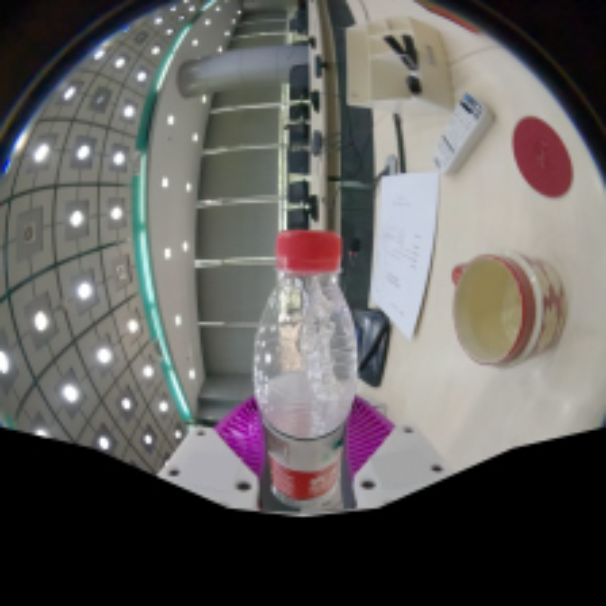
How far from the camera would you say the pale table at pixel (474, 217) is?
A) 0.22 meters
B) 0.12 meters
A
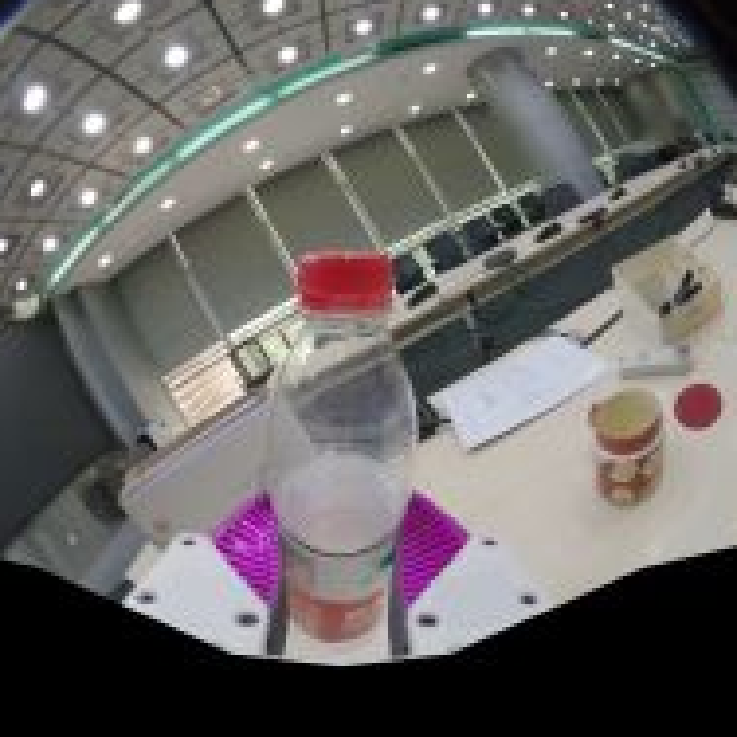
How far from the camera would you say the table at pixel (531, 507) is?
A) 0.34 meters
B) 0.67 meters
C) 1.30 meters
A
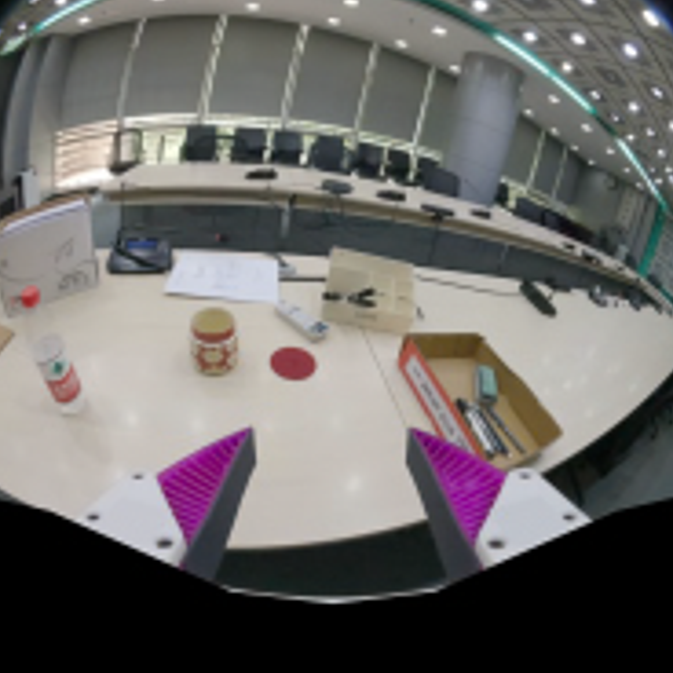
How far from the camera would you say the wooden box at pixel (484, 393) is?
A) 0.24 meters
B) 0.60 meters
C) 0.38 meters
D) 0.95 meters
B
